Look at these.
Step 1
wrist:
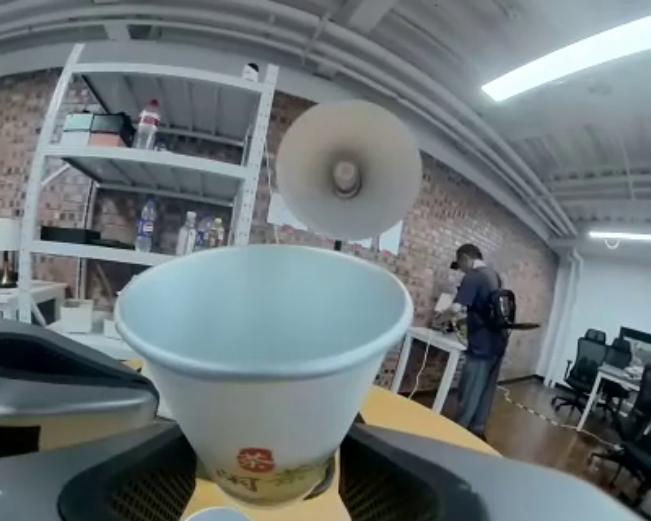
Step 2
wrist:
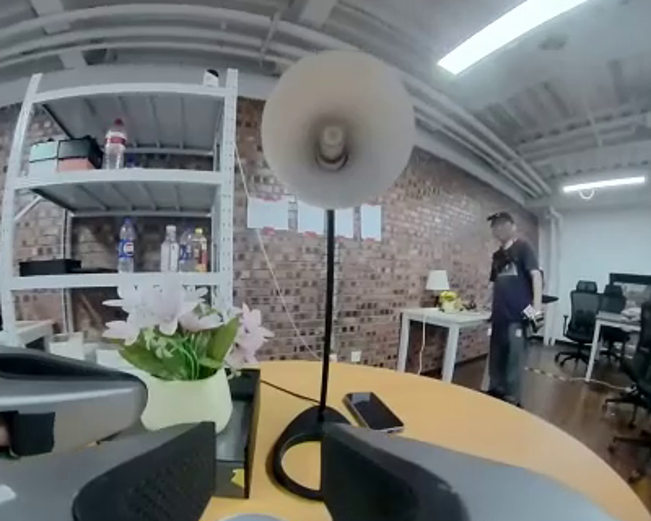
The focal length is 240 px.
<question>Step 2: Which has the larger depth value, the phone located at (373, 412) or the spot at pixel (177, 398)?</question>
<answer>phone located at (373, 412)</answer>
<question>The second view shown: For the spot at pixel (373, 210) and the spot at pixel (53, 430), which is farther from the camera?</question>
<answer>spot at pixel (373, 210)</answer>
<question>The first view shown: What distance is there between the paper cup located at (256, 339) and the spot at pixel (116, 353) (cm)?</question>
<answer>109.6</answer>
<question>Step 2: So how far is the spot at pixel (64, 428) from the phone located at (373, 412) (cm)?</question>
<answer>48.0</answer>
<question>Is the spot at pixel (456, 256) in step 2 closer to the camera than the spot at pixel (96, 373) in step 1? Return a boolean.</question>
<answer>False</answer>
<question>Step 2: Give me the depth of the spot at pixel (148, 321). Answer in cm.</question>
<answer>20.3</answer>
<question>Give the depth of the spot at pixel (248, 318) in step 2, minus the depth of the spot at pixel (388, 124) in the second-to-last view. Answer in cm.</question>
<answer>10.1</answer>
